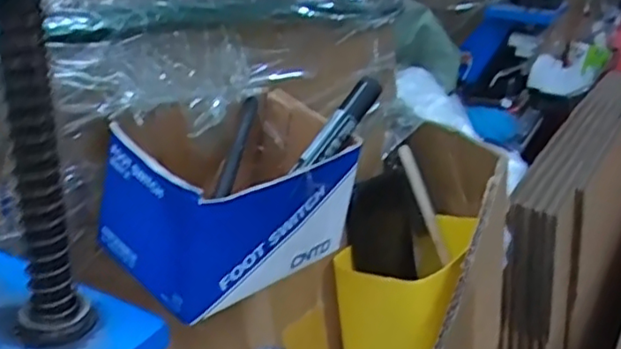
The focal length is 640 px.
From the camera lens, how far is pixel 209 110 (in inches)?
14.77

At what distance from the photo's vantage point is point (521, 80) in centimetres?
126.0

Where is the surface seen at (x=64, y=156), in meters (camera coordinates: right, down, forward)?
(-0.131, -0.010, 0.341)

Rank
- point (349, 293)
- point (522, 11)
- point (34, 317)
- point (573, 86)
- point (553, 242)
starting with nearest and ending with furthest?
point (34, 317) → point (349, 293) → point (553, 242) → point (522, 11) → point (573, 86)

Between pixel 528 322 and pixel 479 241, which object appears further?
pixel 528 322

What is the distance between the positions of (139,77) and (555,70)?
1.247 m

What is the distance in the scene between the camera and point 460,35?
1.174 m

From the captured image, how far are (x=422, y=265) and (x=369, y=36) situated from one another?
21.5 centimetres

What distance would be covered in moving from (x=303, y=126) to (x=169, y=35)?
94mm

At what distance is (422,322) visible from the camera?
497 mm

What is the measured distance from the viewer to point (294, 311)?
0.493 metres

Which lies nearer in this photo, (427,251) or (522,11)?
(427,251)

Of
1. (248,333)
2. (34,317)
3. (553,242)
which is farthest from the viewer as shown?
(553,242)

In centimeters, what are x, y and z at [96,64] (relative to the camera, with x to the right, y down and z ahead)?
(-10.9, -5.6, 32.6)

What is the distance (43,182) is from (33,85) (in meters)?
0.039

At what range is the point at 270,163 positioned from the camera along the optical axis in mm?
411

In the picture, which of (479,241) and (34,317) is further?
(479,241)

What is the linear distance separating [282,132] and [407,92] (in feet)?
2.326

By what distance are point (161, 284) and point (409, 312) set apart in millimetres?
238

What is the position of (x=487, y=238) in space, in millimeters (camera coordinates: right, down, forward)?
(138, 50, 499)

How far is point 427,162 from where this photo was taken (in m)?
0.631

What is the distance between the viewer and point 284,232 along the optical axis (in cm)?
33.1

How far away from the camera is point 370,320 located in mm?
509
